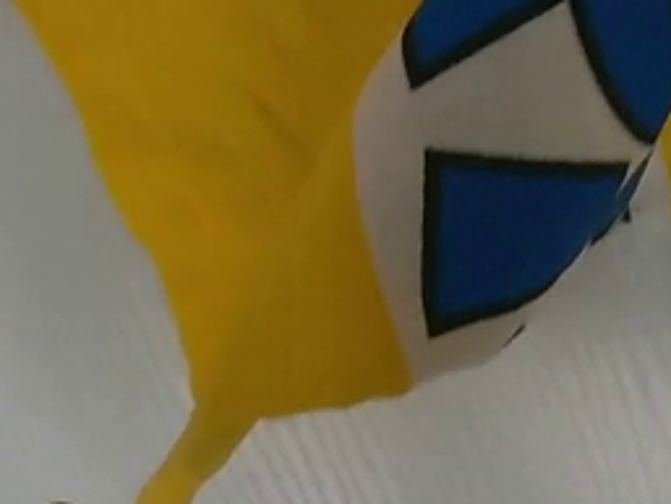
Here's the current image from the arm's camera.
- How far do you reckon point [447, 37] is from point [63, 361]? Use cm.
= 12.7
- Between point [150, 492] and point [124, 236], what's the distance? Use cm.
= 5.5
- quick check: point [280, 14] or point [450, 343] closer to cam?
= point [450, 343]
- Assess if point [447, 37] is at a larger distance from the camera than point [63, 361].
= No.
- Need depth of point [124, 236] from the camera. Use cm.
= 20.5
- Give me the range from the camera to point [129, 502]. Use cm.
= 22.5
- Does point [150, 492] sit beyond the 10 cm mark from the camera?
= Yes.
